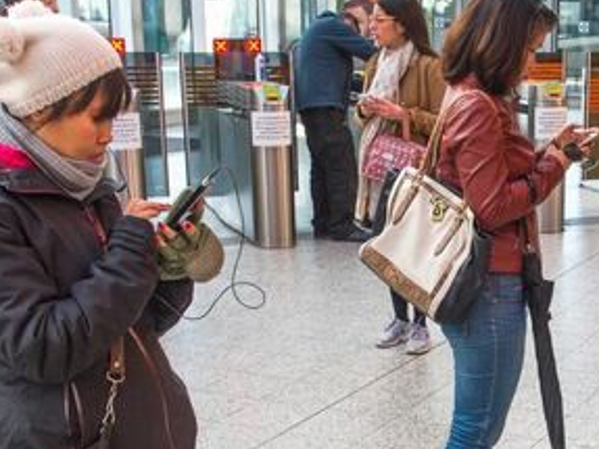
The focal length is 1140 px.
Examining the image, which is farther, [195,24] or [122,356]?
[195,24]

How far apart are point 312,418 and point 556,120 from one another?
427 centimetres

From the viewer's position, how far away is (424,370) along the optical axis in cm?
468

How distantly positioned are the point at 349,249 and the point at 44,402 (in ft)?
18.2

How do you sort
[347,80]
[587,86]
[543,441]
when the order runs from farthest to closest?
[587,86] → [347,80] → [543,441]

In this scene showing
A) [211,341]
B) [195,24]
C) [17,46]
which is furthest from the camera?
[195,24]

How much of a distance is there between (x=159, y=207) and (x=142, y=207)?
4 cm

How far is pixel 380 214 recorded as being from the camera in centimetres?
295

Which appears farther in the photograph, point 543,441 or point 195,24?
point 195,24

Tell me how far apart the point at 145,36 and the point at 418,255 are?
12049 mm

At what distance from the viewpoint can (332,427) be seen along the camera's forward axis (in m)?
4.04

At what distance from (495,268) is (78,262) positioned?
1.15m

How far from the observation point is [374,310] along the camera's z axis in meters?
5.70

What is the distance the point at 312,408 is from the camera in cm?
425

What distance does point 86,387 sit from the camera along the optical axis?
5.81 feet

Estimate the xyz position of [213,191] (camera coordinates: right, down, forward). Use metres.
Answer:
(-0.60, -0.23, 8.48)

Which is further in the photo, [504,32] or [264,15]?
[264,15]

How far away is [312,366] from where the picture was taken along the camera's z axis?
15.7 ft

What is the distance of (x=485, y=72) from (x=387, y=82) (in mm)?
2595

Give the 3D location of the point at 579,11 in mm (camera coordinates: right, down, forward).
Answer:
(4226, -3245, 17049)

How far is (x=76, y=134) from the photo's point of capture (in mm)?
1795

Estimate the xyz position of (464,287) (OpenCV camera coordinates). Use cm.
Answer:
(37, 14, 254)

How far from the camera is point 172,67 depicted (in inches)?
579
